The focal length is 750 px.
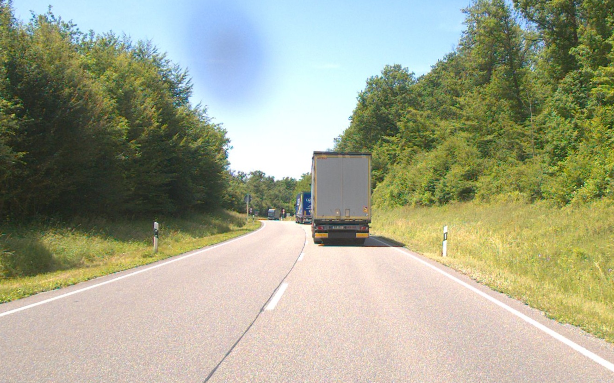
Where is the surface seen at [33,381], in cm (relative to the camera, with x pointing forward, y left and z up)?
(679, 241, -161)

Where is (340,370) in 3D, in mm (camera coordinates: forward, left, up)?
(7176, -324, -1651)

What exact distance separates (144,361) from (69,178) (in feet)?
85.9

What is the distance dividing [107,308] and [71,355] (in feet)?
13.2

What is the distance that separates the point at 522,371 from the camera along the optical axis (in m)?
7.03

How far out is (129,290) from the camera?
14.6 m

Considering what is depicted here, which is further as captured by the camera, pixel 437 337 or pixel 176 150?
pixel 176 150

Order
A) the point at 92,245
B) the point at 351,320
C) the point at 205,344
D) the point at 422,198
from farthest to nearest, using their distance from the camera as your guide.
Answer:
the point at 422,198, the point at 92,245, the point at 351,320, the point at 205,344

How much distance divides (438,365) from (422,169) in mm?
64525

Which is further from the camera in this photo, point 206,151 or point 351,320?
point 206,151

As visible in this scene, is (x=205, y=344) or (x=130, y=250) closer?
(x=205, y=344)

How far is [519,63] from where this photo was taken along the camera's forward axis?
5628 cm

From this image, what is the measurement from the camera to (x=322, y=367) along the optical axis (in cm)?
733

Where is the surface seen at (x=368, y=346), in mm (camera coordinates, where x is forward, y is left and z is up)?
(8433, -692, -1680)

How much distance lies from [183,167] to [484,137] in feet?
107

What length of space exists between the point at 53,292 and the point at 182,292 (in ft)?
7.90

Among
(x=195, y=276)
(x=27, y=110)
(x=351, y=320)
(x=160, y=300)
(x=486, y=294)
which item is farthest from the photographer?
(x=27, y=110)

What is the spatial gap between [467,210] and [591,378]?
44.6 metres

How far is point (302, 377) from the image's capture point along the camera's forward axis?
22.4 ft

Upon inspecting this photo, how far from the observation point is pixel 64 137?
103 ft

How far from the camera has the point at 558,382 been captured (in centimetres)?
658

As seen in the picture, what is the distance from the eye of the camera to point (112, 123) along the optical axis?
127ft

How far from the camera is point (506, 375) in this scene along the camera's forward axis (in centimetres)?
692
